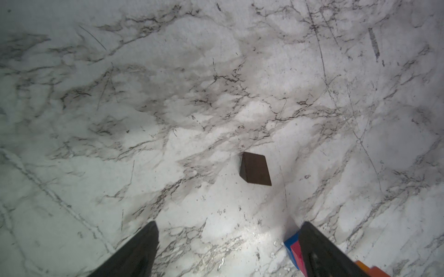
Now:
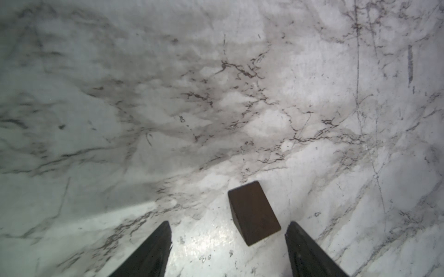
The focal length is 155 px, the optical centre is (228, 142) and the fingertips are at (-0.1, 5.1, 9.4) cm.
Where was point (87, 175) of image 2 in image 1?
[143, 158]
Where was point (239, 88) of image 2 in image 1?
[228, 90]
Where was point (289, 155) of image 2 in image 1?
[274, 132]
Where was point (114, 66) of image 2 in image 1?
[150, 92]
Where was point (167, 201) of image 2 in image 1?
[191, 172]
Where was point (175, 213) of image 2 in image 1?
[197, 179]
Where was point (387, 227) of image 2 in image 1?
[383, 186]
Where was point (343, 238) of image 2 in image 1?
[336, 197]
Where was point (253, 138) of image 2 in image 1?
[243, 123]
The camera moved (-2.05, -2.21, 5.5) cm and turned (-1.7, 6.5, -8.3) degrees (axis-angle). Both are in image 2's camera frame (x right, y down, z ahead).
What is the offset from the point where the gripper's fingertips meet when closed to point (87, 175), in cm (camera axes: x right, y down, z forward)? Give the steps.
Match in image 1: (143, 158)
Lens distortion: small
Without the rotation = (143, 158) rotated by (1.7, -6.5, 8.3) degrees = (117, 140)
Disparity in y = 140 - 175 = -35 px
Pixels from centre = 140 - 142 = -2 px
Depth = (focal length * move down - pixels from centre * move ahead) / disparity = (155 * (-2.21) - (-2) * 5.5) / (-35) = (-342.55 - (-11)) / (-35) = -331.55 / (-35) = 9.5 cm
Right of the camera = (x - centre x) * depth / focal length = (87 - 228) * 9.5 / 155 = -8.6 cm
Down from the camera = (y - centre y) * depth / focal length = (175 - 142) * 9.5 / 155 = 2.0 cm
Offset = (right, down, depth) - fingertips = (-8.6, 2.0, 9.5) - (-0.1, 5.1, 9.4) = (-8.5, -3.1, 0.1) cm
Between the fingers? no
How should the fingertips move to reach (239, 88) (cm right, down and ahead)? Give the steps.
Match in image 1: (228, 90)
Lens distortion: small
Without the rotation = (228, 90) rotated by (1.7, -6.5, 8.3) degrees = (218, 84)
Disparity in x = 218 - 239 = -21 px
Pixels from centre = 218 - 228 = -10 px
Depth = (focal length * move right - pixels from centre * move ahead) / disparity = (155 * (-2.05) - (-10) * 5.5) / (-21) = (-317.75 - (-55)) / (-21) = -262.75 / (-21) = 12.5 cm
Right of the camera ~ 0.9 cm
Down from the camera ~ -4.1 cm
Offset = (right, down, depth) - fingertips = (0.9, -4.1, 12.5) - (-0.1, 5.1, 9.4) = (1.0, -9.2, 3.1) cm
Between the fingers? no
